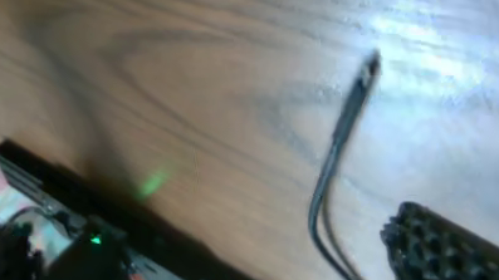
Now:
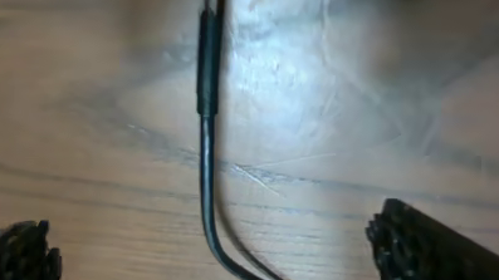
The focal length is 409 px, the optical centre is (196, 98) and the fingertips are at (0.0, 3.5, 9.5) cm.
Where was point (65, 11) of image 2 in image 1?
[265, 46]
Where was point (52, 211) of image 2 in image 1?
[204, 160]
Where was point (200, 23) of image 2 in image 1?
[352, 85]
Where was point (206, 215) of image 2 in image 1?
[314, 205]
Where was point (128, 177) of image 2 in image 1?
[267, 158]
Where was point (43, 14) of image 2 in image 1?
[250, 42]
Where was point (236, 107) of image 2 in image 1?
[359, 142]
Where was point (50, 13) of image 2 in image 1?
[255, 43]
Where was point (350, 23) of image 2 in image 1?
[459, 115]
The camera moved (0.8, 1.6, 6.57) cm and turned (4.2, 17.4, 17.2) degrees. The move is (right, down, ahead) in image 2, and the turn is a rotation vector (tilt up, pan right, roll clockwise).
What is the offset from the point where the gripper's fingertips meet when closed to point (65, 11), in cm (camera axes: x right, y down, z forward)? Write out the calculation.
In image 1: (265, 46)
Lens distortion: small
Without the rotation = (265, 46) rotated by (-4.2, -17.4, -17.2) degrees = (128, 77)
Shift in y = 77 - 11 = 66 px
Pixels from centre = 77 - 98 = -21 px
Depth = (focal length × move down - pixels from centre × move ahead) / shift = (409 × 1.6 - (-21) × 6.57) / 66 = (654.4 - (-137.97)) / 66 = 792.37 / 66 = 12.0 cm
Right of the camera = (x - centre x) × depth / focal length = (65 - 196) × 12.0 / 409 = -3.8 cm
Down from the camera = (y - centre y) × depth / focal length = (11 - 98) × 12.0 / 409 = -2.6 cm
Offset = (right, down, depth) - fingertips = (-3.8, -2.6, 12.0) - (0.0, 3.5, 9.5) = (-3.8, -6.1, 2.5) cm
Is that point where the fingertips would close? no
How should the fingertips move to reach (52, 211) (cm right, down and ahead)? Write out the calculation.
In image 1: (204, 160)
Lens distortion: small
Without the rotation = (204, 160) rotated by (-4.2, -17.4, -17.2) degrees = (102, 207)
Shift in x = 102 - 52 = 50 px
Pixels from centre = 102 - 196 = -94 px
Depth = (focal length × move right - pixels from centre × move ahead) / shift = (409 × 0.8 - (-94) × 6.57) / 50 = (327.2 - (-617.58)) / 50 = 944.78 / 50 = 18.9 cm
Right of the camera = (x - centre x) × depth / focal length = (52 - 196) × 18.9 / 409 = -6.7 cm
Down from the camera = (y - centre y) × depth / focal length = (211 - 98) × 18.9 / 409 = 5.2 cm
Offset = (right, down, depth) - fingertips = (-6.7, 5.2, 18.9) - (0.0, 3.5, 9.5) = (-6.7, 1.7, 9.4) cm
Is that point where the fingertips would close? no
